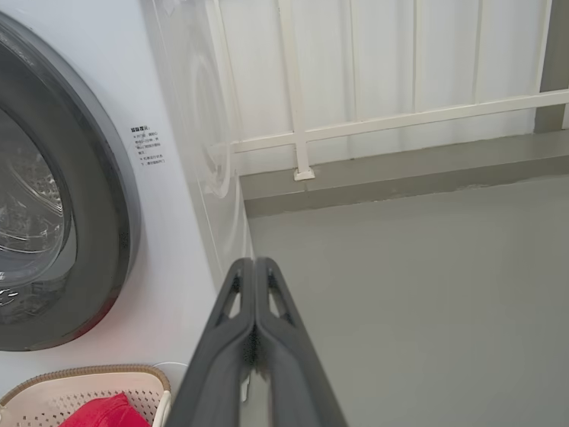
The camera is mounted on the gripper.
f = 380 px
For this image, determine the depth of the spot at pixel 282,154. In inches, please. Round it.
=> 51 in
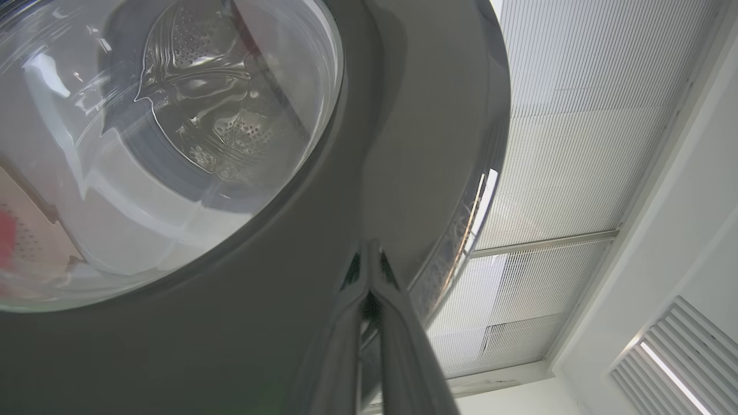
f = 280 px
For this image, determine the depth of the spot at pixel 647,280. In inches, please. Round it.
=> 66 in
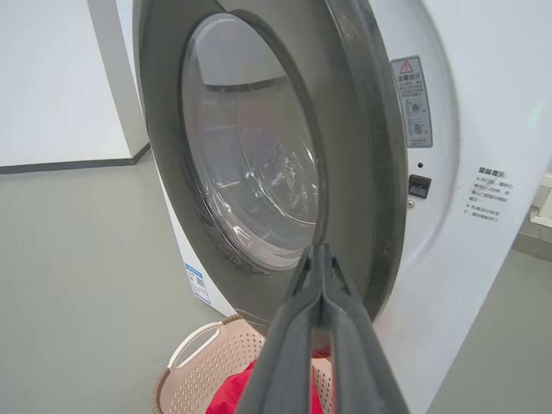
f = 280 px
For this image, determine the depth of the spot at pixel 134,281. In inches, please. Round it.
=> 33 in
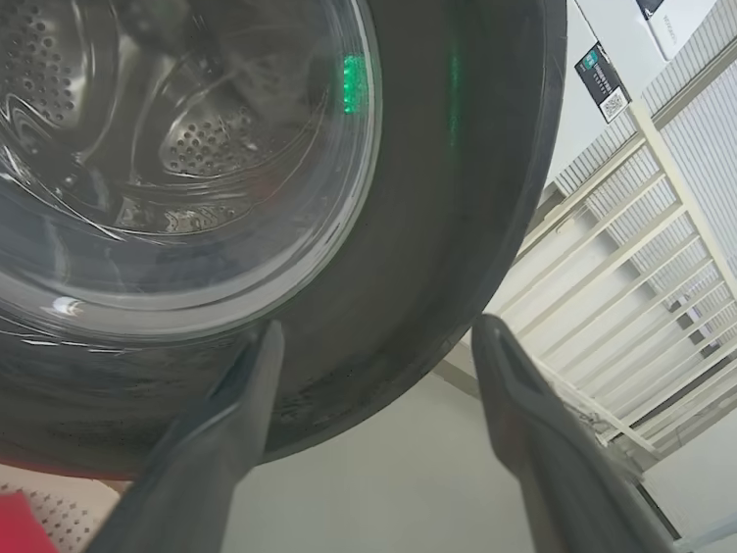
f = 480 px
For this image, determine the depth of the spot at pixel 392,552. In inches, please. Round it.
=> 34 in
